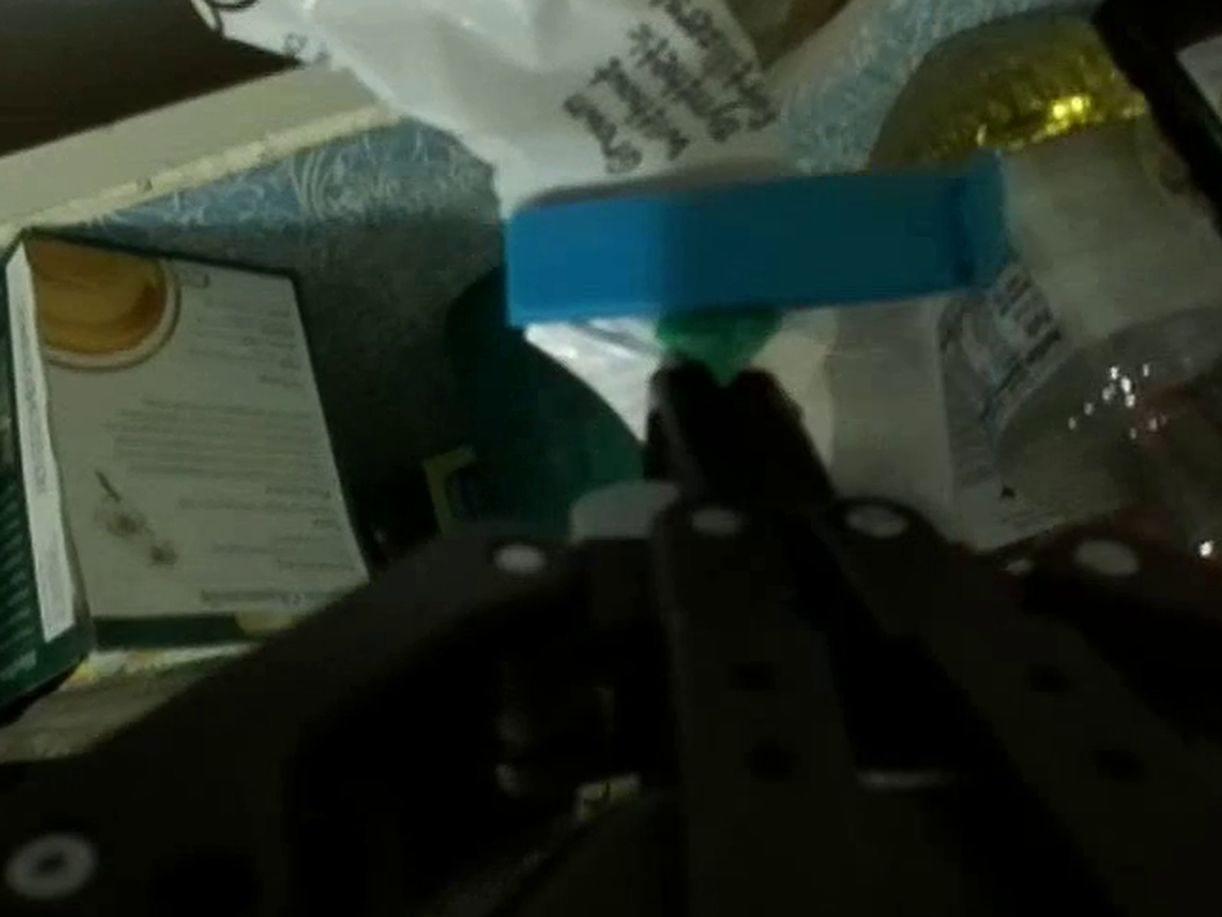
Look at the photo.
Ignore everything else; how wide is the blue clip in cm? Return JSON.
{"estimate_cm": 1.4}
The length of the blue clip is what in cm? Return JSON.
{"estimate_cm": 5.4}
depth of the blue clip
Answer in cm. Return JSON.
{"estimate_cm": 15.1}
